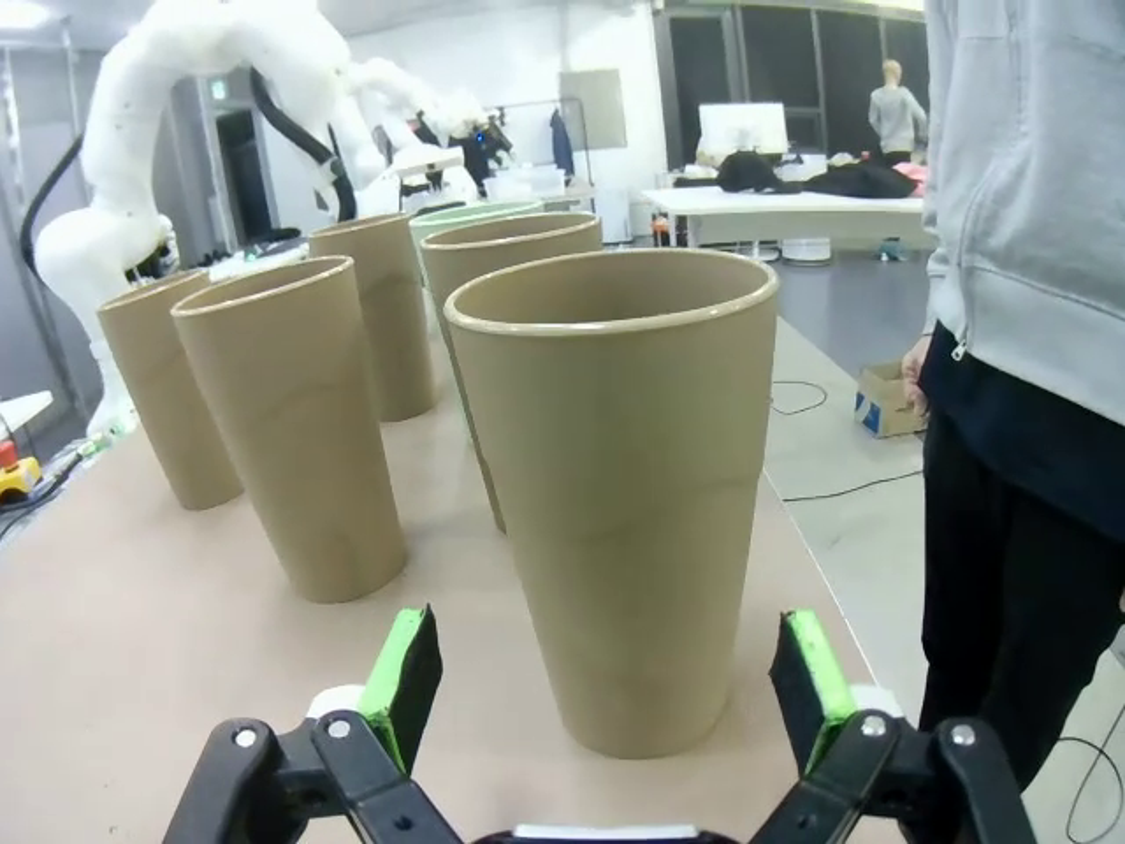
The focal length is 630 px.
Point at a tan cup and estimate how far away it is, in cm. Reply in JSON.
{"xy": [616, 370], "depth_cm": 13.2}
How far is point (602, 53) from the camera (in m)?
5.41
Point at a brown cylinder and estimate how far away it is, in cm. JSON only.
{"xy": [137, 326], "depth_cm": 33.8}
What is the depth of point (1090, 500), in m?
0.36
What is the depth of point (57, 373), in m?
3.18
